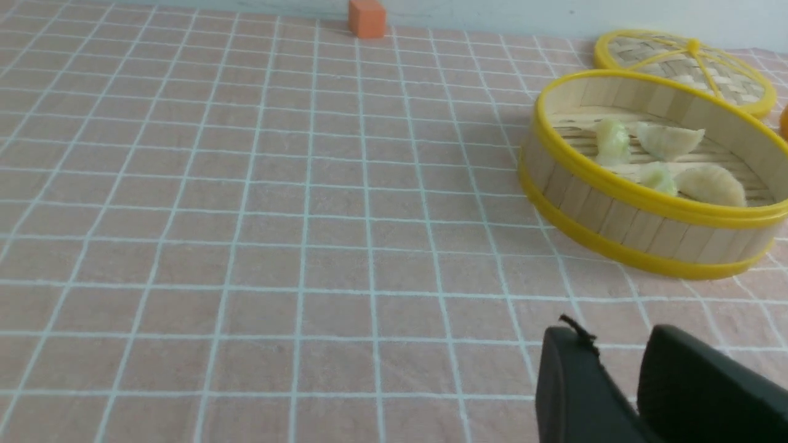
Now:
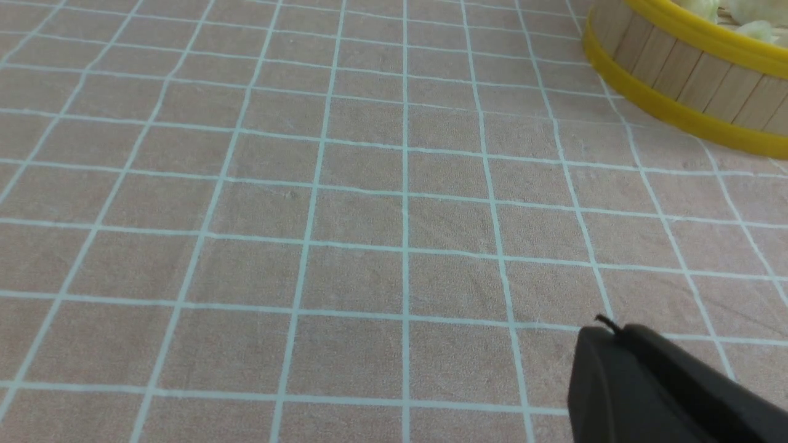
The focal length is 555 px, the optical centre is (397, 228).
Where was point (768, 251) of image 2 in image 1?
hidden
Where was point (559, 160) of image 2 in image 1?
[503, 294]
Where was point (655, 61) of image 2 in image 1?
[577, 201]
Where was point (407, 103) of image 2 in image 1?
[372, 248]
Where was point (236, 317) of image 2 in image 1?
out of view
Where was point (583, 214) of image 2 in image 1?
[527, 347]
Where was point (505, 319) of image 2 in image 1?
out of view
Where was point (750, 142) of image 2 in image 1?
[661, 267]
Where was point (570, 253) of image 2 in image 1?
[517, 388]
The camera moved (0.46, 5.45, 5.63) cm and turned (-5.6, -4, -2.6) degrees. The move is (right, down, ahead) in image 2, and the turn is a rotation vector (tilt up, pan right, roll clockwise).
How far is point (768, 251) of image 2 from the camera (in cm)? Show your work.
Match in image 1: hidden, so can't triangulate
Estimated depth ~ 30.4 cm
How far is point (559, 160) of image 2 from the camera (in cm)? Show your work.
Match in image 1: (503, 294)
Lens distortion: small
Corrected for the turn = (503, 294) rotated by (5.6, 4, 2.6) degrees = (541, 246)
Disparity in y = 246 - 160 = 86 px
Pixels from centre = 246 - 228 = 18 px
Depth = (focal length * move down - pixels from centre * move ahead) / disparity = (555 * 5.45 - 18 * 5.63) / 86 = (3024.75 - 101.34) / 86 = 2923.41 / 86 = 34.0 cm
